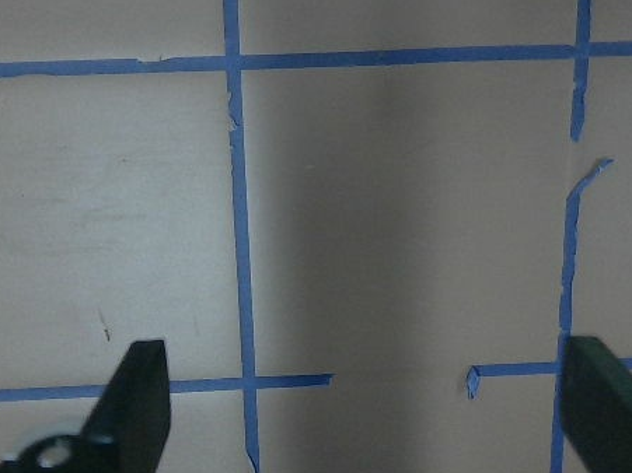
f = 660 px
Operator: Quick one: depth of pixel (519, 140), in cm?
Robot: 45.4 cm.
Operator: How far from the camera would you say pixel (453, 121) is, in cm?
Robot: 44.8 cm.
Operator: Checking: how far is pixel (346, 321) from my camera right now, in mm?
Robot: 487 mm.
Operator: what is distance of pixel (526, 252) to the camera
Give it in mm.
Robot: 477 mm.
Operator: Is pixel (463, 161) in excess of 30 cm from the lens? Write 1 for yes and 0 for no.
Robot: 1
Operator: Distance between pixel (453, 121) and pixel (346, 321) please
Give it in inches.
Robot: 6.4 in.
